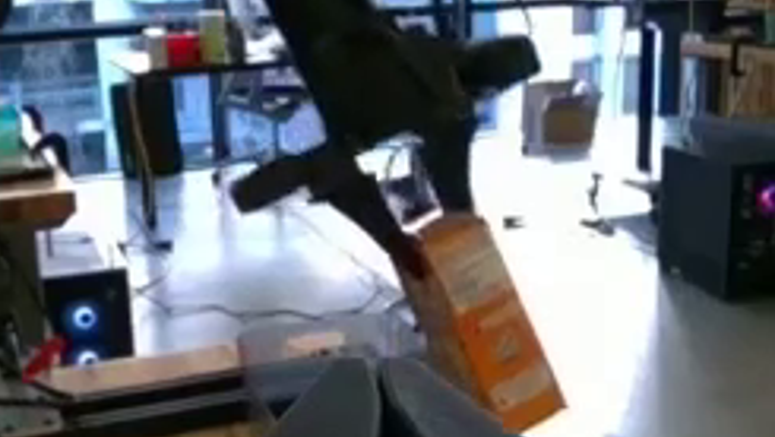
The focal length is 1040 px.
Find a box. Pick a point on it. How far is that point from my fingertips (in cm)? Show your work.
Where the fingertips would meet: pixel (396, 417), depth ≈ 10.9 cm
Box: pixel (482, 318), depth ≈ 57.5 cm
Ahead = object depth − fingertip depth = 57.5 − 10.9 = 46.6 cm
Right of the fingertips ≈ 9.3 cm
Down from the fingertips ≈ 2.4 cm
Distance = √(ahead² + right² + down²) = √(46.6² + 9.3² + 2.4²) = 47.6 cm
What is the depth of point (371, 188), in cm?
56.5
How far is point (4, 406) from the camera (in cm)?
84.2
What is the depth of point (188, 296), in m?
3.470
